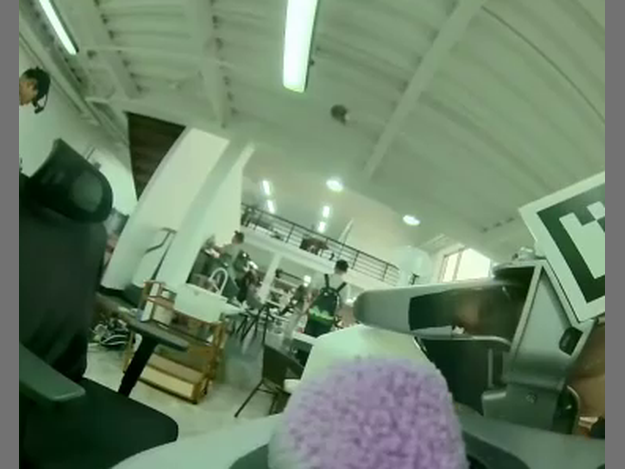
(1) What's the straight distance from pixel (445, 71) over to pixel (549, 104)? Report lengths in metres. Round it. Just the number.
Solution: 0.8
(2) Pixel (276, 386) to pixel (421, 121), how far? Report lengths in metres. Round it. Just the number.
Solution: 2.6
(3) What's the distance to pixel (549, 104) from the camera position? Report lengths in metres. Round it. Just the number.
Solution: 1.2
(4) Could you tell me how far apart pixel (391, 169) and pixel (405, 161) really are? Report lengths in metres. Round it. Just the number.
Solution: 0.3
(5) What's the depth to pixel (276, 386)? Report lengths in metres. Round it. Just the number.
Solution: 1.6
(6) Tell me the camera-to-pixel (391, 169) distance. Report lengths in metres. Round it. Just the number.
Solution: 2.9
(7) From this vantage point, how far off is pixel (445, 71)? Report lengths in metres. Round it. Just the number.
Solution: 1.5
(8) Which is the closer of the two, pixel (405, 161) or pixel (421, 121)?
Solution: pixel (421, 121)
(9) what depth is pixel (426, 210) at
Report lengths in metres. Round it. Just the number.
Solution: 3.0
